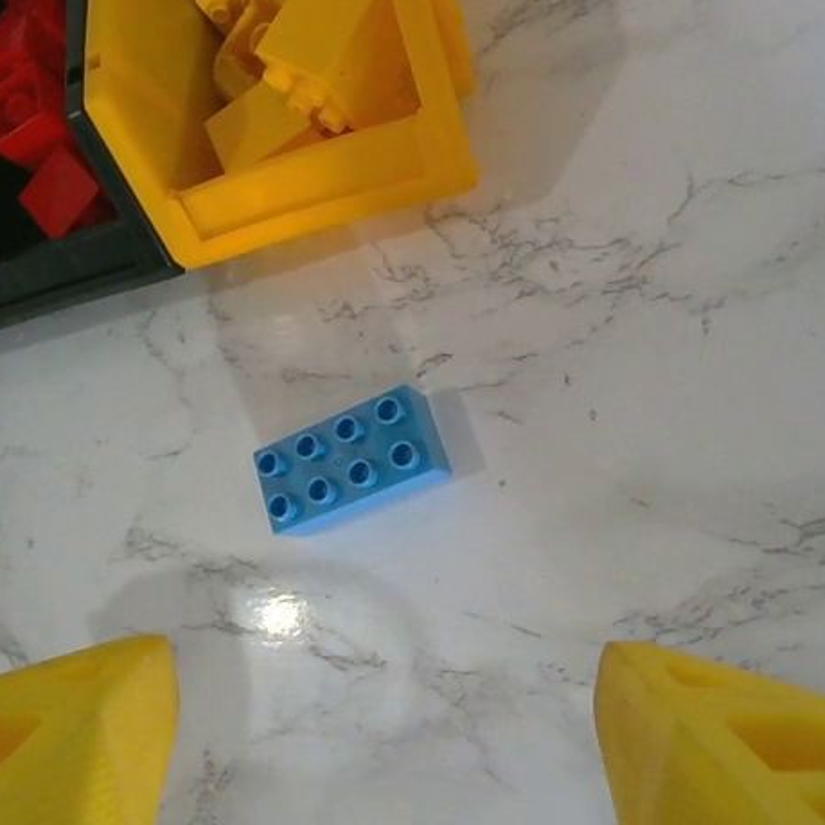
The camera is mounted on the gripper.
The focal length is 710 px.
Sliding the camera sideways to centre the red lego @ (26, 105), which way should it move, right or left? left
If the camera image were flipped horizontally, on which side of the blue lego @ (376, 452) would the red lego @ (26, 105) appear, left or right? right
